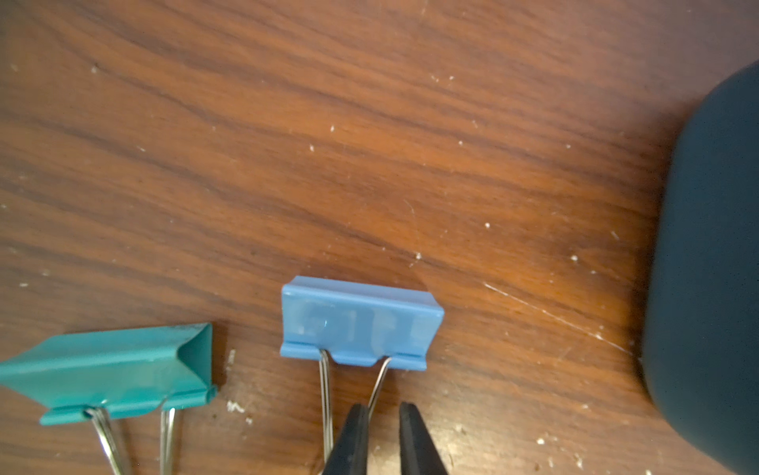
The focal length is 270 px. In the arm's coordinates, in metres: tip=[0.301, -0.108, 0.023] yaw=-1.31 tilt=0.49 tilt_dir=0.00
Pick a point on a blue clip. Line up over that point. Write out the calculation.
Blue clip: at (360, 325)
Spot straight below the gripper: (377, 394)
Gap right in the picture ≈ -0.006 m
Gap up in the picture ≈ 0.027 m
Picture right, in the arm's axes = (cos(yaw), sin(yaw)) = (cos(-1.31), sin(-1.31)) = (0.258, -0.966)
Picture up, in the arm's axes = (-sin(yaw), cos(yaw)) = (0.966, 0.258)
Move = gap right × picture right + gap up × picture up = -0.006 × (0.258, -0.966) + 0.027 × (0.966, 0.258) = (0.025, 0.013) m
Goal = tip + move = (0.301, -0.108) + (0.025, 0.013) = (0.326, -0.095) m
Distance to move = √(0.025² + 0.013²) = 0.028 m
Lined up to begin with (within 0.02 m)? 0.028 ≥ 0.02, so no
